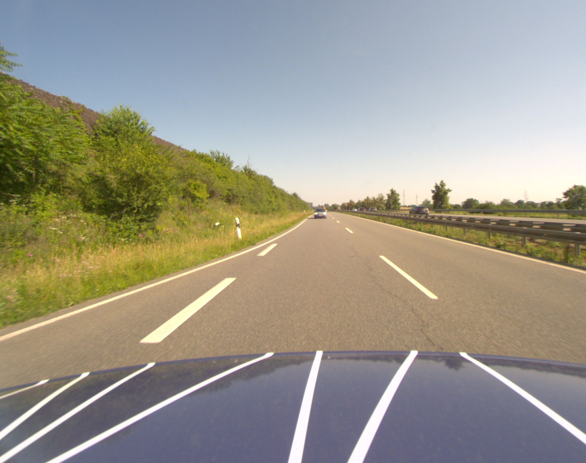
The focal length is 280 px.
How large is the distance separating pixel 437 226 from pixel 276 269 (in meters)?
11.5

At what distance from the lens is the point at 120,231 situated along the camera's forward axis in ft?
37.4

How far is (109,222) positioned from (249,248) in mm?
5846

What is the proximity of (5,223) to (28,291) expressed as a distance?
5.45 m

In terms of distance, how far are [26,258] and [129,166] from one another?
16.1 ft

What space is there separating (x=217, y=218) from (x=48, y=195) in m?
9.08

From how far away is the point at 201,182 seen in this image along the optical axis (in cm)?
2167

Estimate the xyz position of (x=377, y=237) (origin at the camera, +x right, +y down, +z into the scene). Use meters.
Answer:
(4.43, 0.32, 14.21)

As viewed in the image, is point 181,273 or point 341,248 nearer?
point 181,273

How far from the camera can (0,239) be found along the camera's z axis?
7965mm

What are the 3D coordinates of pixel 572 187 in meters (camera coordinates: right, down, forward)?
(28.19, -4.41, 25.28)

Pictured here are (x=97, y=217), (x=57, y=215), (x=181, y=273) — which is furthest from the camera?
(x=97, y=217)

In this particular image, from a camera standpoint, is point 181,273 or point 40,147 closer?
point 181,273

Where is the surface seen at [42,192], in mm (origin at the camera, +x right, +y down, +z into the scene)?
(-8447, -1375, 10360)

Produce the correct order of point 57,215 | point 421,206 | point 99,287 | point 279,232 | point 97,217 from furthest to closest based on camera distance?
point 421,206
point 279,232
point 97,217
point 57,215
point 99,287

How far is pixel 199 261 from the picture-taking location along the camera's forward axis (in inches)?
345

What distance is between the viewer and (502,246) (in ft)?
33.0

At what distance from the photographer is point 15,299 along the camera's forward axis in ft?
16.8

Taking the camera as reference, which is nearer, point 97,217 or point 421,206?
point 97,217

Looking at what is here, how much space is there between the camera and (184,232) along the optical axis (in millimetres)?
15050

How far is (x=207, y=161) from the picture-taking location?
26575mm

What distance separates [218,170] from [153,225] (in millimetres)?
12928

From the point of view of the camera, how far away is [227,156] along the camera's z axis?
31985mm
